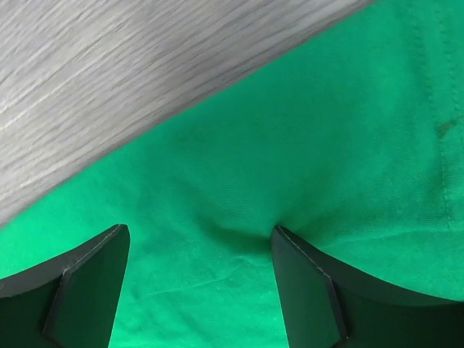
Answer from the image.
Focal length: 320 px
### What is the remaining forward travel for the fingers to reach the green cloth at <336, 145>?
around 0.013 metres

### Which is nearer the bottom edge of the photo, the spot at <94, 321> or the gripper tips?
the spot at <94, 321>

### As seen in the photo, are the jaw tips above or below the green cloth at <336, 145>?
below

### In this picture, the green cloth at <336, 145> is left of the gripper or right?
right

